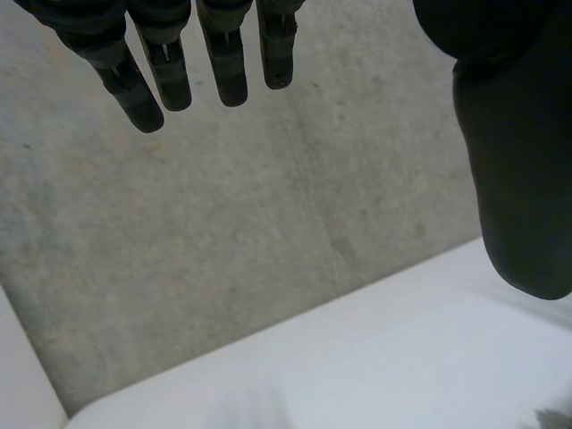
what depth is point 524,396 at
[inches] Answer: It's 15.0 inches away.
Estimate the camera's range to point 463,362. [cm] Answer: I'd say 45.1 centimeters.
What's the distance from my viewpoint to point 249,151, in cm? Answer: Point 249,151 sits about 66.7 centimeters away.
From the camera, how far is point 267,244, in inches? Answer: The depth is 27.3 inches.
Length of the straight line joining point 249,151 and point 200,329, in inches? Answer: 14.1 inches or so.
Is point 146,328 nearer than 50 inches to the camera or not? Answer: yes
